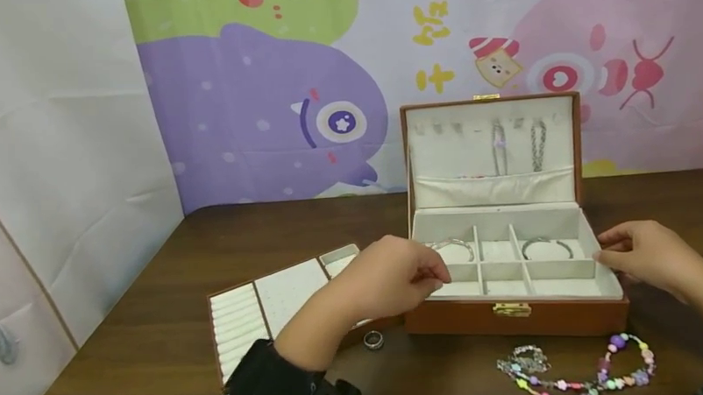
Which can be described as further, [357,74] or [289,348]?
[357,74]

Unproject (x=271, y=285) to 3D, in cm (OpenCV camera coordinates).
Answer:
(-10.3, 12.5, 60.1)

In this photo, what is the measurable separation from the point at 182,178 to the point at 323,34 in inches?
15.01

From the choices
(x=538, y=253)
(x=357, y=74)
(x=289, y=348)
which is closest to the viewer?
(x=289, y=348)

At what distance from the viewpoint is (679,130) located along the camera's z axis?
2.141ft

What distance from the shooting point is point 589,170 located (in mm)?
725

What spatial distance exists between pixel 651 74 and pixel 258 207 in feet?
2.22

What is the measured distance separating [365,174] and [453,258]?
243 millimetres

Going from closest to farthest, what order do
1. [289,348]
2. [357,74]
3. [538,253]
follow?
[289,348] → [538,253] → [357,74]

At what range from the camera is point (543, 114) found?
0.56 m

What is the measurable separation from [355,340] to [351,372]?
0.04 meters

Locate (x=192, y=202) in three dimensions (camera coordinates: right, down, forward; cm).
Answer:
(-28.5, 0.7, 81.9)

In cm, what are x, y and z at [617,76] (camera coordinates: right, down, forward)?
(37.9, -19.1, 58.9)

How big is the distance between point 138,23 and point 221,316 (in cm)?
46.8

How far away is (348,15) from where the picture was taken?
0.60 m

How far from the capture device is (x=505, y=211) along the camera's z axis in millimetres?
594

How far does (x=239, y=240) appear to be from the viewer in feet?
2.50

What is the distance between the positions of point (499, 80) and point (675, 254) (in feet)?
1.15

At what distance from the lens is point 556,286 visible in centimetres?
53.3

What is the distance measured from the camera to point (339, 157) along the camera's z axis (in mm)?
760

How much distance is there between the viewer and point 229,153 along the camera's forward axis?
0.78 meters

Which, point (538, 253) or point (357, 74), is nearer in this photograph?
point (538, 253)
